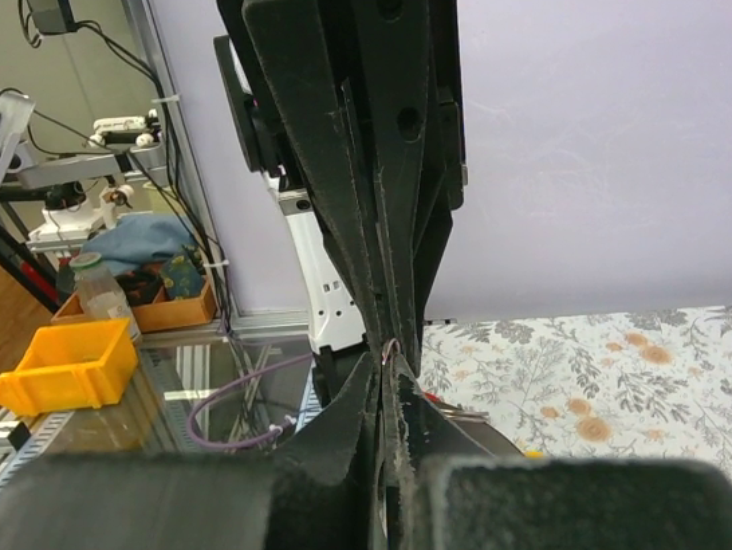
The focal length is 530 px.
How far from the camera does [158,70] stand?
0.73m

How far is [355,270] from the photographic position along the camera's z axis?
16.5cm

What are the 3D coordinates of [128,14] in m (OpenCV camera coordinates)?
(-0.308, -0.338, 0.702)

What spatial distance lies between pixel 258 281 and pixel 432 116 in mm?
758

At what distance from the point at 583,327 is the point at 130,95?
2.22 metres

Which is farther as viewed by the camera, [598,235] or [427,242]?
[598,235]

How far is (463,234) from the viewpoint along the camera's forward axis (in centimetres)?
83.7

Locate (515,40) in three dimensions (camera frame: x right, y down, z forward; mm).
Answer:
(200, -312, 702)

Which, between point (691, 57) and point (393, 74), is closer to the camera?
point (393, 74)

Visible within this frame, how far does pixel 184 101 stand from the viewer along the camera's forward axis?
0.76m

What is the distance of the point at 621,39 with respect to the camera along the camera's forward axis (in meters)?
0.69

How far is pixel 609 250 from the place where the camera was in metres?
0.83

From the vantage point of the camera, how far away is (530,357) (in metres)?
0.74

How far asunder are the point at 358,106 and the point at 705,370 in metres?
0.70

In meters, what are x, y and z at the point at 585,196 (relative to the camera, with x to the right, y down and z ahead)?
(0.335, -0.120, 0.793)

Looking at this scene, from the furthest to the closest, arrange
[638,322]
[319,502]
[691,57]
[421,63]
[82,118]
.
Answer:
[82,118] > [638,322] > [691,57] > [421,63] > [319,502]

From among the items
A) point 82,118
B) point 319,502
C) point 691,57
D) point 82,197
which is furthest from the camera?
point 82,118

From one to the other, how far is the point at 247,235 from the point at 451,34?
2.356ft

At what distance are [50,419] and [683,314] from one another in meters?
0.95

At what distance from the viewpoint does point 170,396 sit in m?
0.77

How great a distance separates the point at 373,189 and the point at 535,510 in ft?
0.47

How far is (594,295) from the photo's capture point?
87.2 cm

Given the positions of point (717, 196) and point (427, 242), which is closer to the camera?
point (427, 242)
